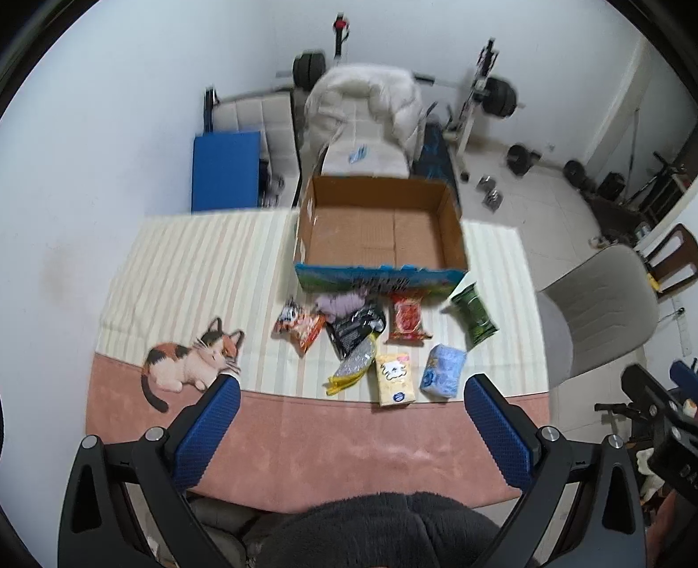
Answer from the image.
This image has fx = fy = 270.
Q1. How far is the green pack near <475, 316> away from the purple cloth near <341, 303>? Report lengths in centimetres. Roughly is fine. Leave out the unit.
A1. 27

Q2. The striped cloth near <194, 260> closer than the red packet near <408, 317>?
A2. no

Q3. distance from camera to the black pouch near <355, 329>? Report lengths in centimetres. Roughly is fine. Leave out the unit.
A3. 52

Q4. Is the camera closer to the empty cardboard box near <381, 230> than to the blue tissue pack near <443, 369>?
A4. no

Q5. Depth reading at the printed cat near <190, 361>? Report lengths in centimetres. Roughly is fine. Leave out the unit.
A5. 50

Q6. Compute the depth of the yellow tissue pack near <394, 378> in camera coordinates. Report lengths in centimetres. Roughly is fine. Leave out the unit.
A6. 46

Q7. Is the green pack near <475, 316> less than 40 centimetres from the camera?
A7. no

